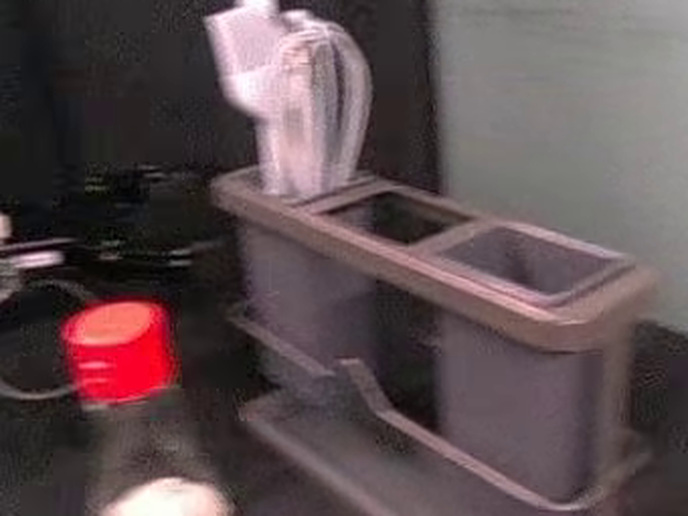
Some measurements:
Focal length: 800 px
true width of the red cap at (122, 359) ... 3 cm
